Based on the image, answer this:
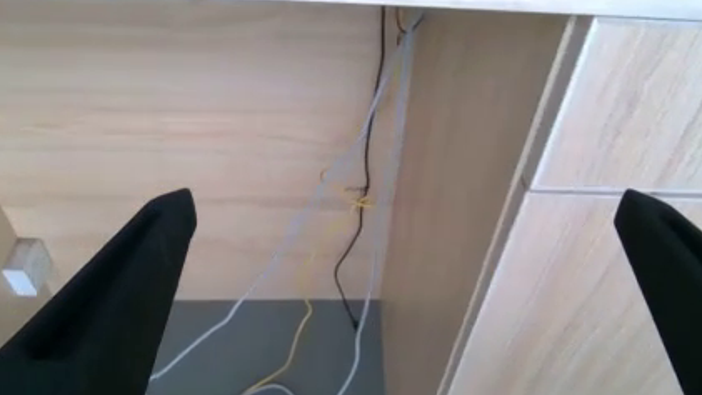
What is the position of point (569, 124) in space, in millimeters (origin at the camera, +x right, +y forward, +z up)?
(133, 340, 44)

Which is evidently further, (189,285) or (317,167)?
(189,285)

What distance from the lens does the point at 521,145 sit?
383mm

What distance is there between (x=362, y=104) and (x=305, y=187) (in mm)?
202

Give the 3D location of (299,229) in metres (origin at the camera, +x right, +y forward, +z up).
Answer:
(-0.099, 1.081, -0.062)

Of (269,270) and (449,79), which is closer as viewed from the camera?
(449,79)

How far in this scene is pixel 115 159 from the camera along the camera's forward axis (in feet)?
3.172

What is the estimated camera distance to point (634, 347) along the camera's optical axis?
515mm

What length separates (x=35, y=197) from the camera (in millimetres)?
1026

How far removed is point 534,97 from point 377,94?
0.517 m

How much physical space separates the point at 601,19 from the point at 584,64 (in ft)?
0.087

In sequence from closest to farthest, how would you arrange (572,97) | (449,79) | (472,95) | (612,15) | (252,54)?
(612,15) < (572,97) < (472,95) < (449,79) < (252,54)

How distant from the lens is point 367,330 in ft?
3.848

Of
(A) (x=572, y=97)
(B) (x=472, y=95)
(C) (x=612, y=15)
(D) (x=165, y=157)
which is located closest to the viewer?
(C) (x=612, y=15)

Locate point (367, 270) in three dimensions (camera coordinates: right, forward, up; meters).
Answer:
(0.034, 1.155, -0.153)

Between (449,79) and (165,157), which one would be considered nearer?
(449,79)

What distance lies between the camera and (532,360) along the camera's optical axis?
1.751ft

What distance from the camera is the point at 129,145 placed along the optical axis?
3.117 ft

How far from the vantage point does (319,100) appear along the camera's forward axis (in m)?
0.887

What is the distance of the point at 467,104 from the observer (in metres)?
0.524

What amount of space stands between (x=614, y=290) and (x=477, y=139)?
171mm

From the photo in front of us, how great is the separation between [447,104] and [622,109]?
28.0cm

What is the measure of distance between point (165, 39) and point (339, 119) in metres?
0.278
